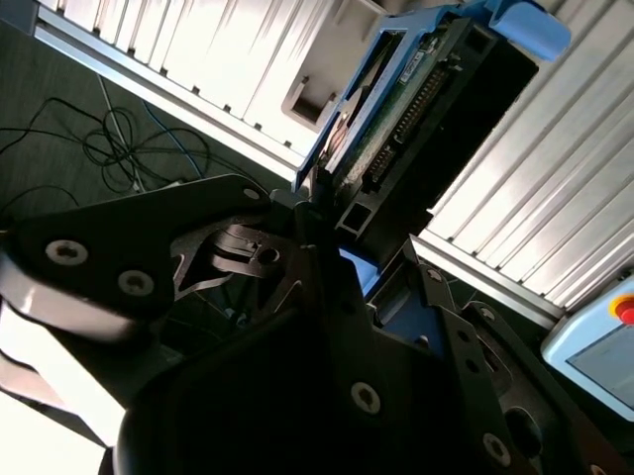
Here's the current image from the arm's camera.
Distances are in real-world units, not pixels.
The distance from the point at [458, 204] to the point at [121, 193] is 1290 millimetres.
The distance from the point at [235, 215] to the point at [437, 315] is 59 millimetres.
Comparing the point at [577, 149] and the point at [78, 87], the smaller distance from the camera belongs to the point at [577, 149].
